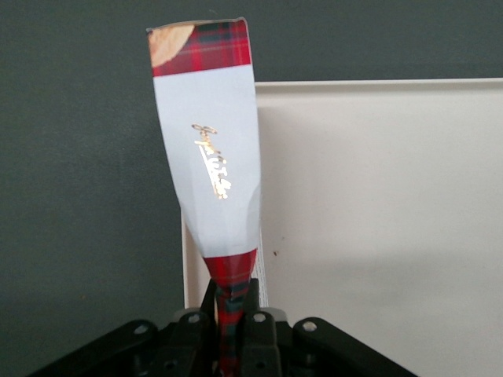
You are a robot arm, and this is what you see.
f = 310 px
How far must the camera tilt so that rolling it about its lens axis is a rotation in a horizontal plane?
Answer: 3°
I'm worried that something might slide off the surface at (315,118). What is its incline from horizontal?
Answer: 0°
